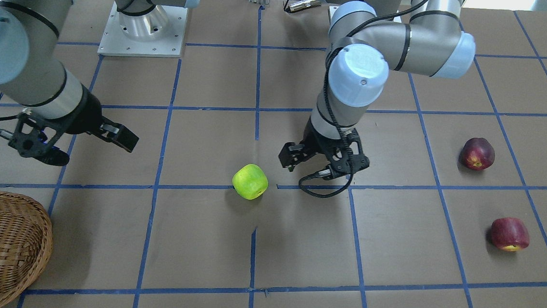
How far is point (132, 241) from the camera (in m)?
0.772
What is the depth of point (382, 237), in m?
0.803
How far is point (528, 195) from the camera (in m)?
0.877
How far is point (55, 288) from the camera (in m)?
0.717
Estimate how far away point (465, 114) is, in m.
0.996
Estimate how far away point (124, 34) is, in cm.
106.1
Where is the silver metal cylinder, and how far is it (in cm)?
(306, 2), 118.6 cm
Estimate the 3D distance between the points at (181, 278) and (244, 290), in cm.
14.3
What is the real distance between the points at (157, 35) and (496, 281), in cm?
114.5
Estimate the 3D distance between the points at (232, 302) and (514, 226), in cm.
65.2
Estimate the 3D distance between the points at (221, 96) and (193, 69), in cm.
13.8
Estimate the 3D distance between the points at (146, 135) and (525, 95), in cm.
113.8
